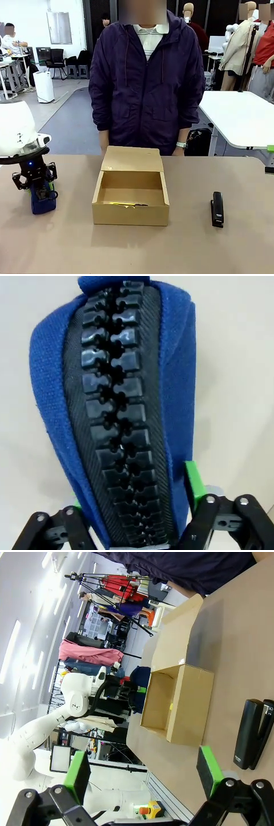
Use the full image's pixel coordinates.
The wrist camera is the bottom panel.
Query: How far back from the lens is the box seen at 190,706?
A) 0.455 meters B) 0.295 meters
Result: A
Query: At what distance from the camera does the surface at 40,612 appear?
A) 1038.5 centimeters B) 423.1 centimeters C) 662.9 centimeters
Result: B
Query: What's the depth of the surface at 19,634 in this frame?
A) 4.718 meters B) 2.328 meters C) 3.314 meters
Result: C
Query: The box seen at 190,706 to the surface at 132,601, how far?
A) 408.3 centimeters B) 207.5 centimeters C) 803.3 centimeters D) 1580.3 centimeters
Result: A
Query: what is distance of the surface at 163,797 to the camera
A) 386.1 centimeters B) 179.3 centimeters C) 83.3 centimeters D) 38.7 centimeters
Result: C
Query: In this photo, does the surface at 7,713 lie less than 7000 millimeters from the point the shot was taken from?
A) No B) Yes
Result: B
